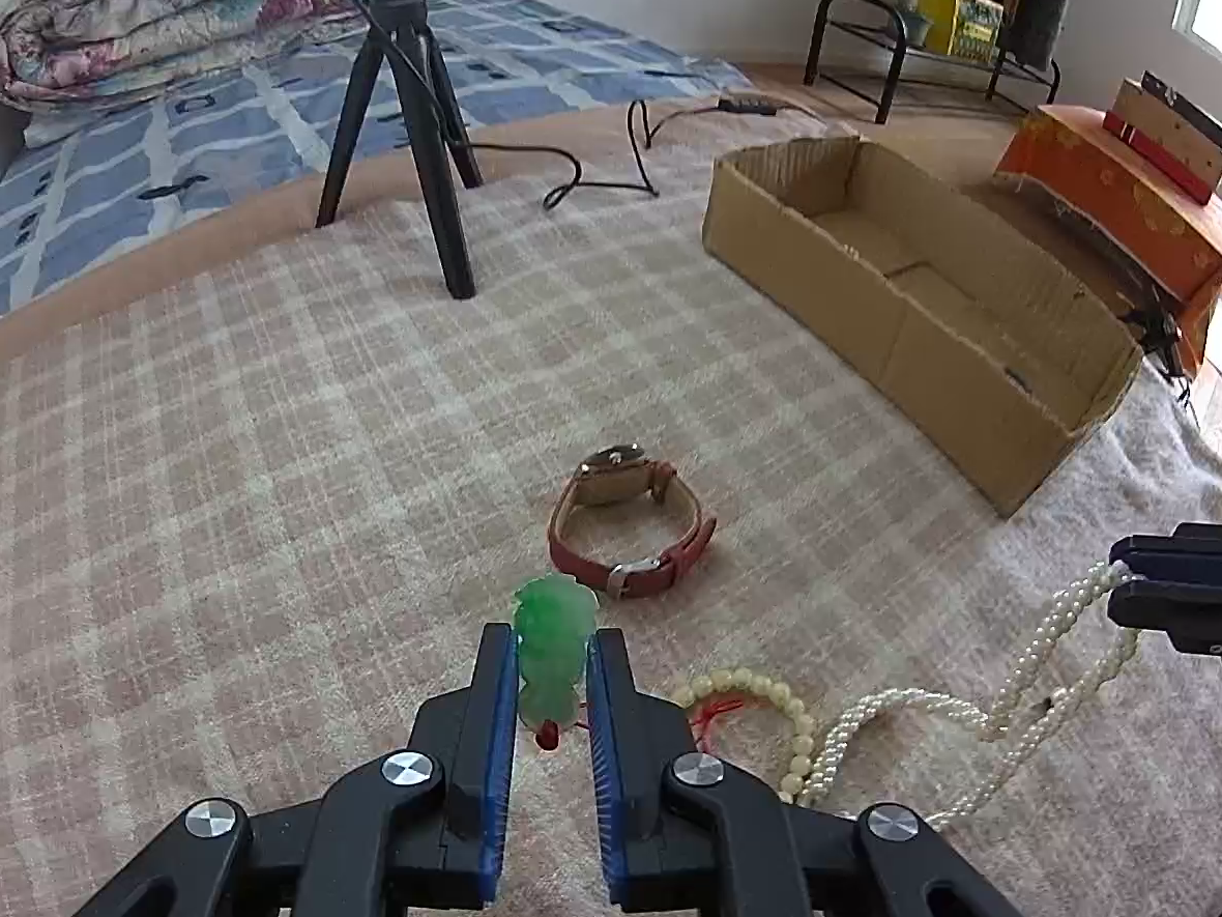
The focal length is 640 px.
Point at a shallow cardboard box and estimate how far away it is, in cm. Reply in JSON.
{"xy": [1037, 379], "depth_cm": 31.3}
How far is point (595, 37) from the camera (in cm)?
80.5
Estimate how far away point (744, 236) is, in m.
0.34
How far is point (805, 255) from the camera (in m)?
0.30
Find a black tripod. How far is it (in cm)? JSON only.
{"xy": [398, 33], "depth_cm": 27.9}
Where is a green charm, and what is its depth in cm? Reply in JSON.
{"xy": [553, 618], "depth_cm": 12.1}
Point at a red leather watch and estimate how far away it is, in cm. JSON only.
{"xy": [622, 473], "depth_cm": 25.3}
